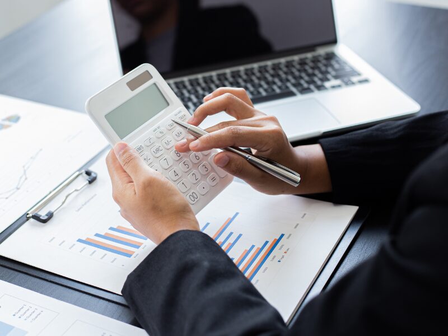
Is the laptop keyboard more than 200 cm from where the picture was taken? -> no
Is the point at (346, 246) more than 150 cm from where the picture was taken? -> no
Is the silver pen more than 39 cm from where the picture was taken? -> yes
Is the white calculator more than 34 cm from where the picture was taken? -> yes
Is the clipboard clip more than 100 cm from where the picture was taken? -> no
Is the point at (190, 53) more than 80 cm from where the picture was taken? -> yes
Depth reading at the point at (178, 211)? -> I'd estimate 72.0 cm.
